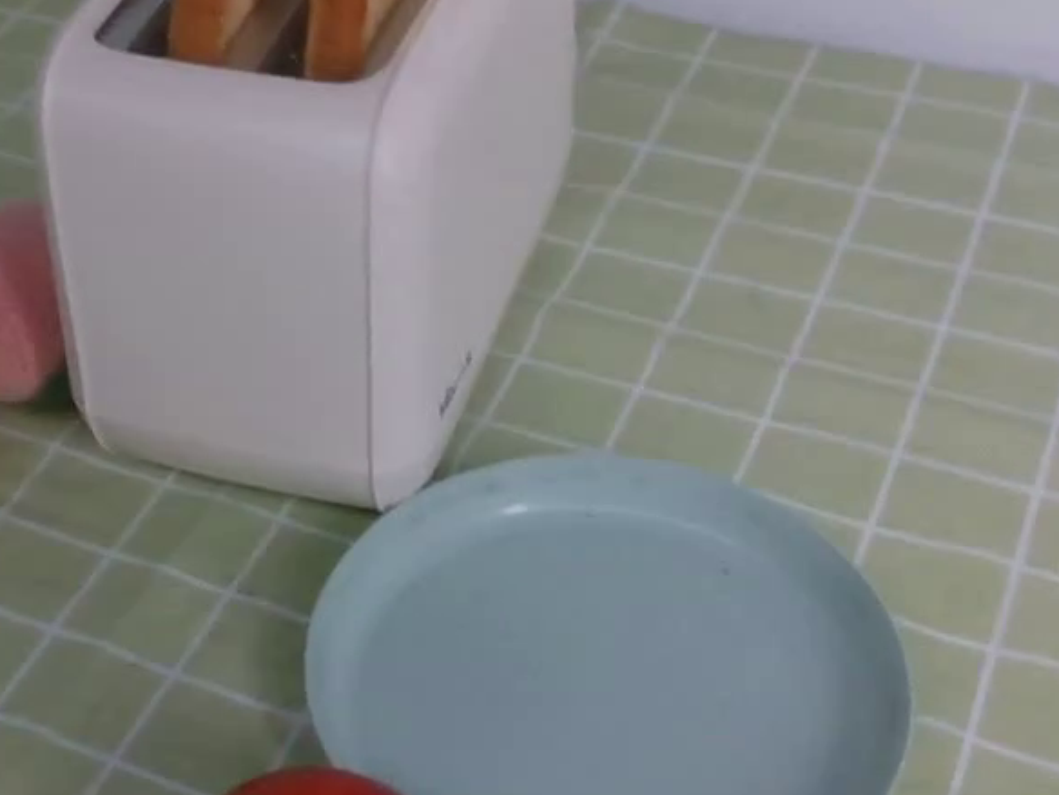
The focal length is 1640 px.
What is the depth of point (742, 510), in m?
0.570
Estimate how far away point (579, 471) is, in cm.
58.5
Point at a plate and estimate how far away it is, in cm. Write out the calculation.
Pixel: (608, 672)
Opposite edges: (308, 644), (910, 727)
Span in the image = √((910 - 308)² + (727 - 644)²) = 608 px
True span ≈ 18.8 cm
Distance from the camera = focal length × true span / span in the image = 1640 × 18.8 / 608 = 50.7 cm
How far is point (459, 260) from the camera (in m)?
0.543
